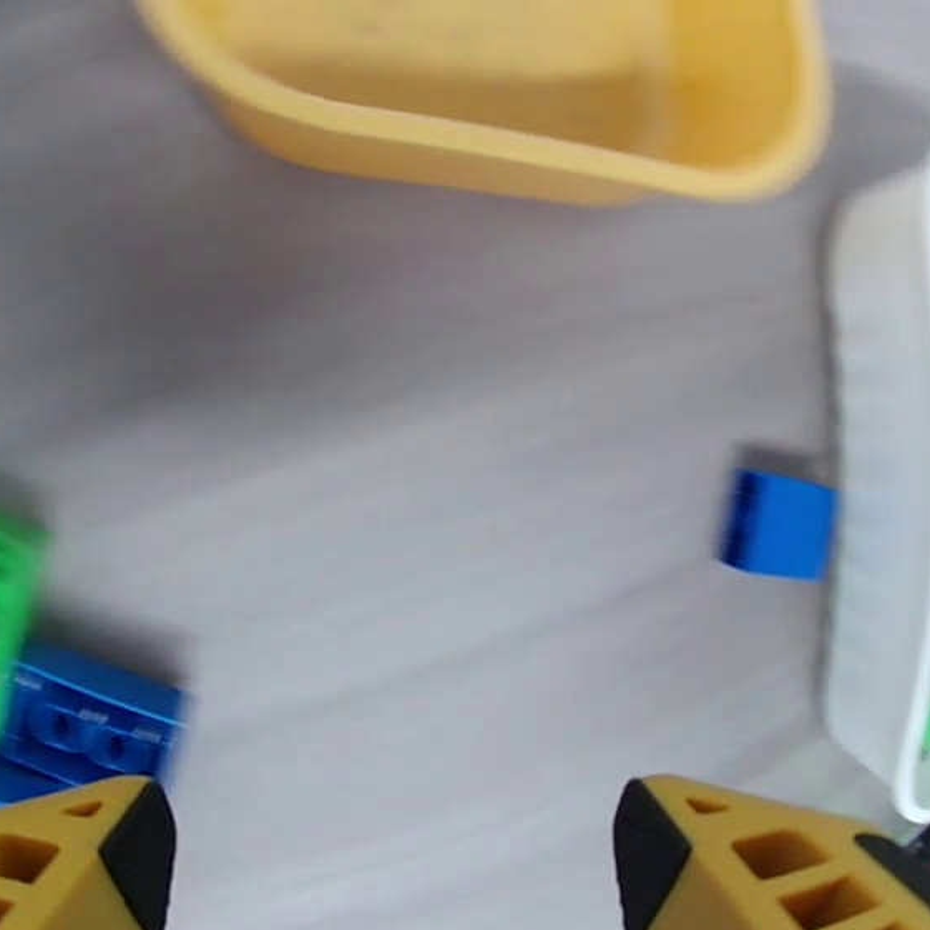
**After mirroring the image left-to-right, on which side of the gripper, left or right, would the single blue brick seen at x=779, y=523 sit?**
Left

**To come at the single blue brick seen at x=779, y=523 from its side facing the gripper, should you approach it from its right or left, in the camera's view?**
Left

